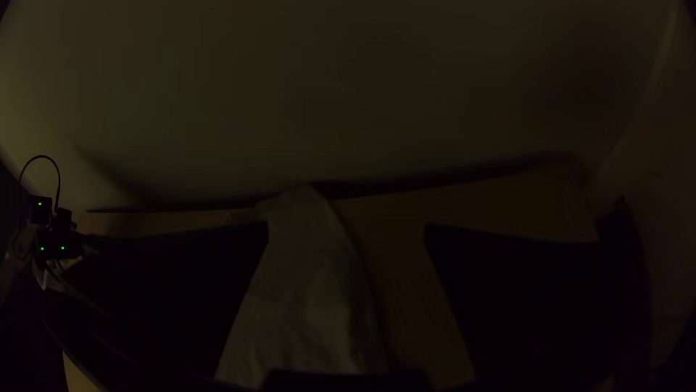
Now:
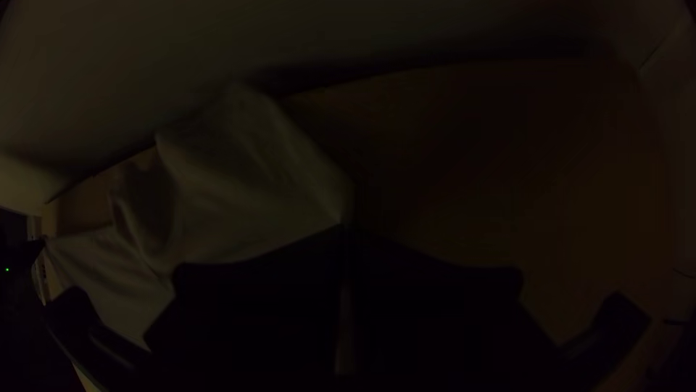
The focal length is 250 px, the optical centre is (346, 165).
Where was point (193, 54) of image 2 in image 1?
[299, 166]
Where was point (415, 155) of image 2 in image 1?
[402, 231]
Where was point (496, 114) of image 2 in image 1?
[446, 213]
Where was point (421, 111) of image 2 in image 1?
[408, 211]
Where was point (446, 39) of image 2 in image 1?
[429, 172]
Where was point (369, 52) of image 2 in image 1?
[387, 178]
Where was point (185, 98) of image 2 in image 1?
[282, 185]
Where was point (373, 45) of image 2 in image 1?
[390, 175]
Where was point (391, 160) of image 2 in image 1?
[391, 232]
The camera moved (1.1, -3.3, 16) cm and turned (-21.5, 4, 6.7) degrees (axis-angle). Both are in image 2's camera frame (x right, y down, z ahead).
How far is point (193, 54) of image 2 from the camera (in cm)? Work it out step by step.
In image 1: (299, 166)
Lens distortion: too large to triangulate
Depth: about 12.6 cm
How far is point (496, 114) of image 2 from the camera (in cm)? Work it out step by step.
In image 1: (446, 213)
Lens distortion: too large to triangulate
Depth: about 12.5 cm
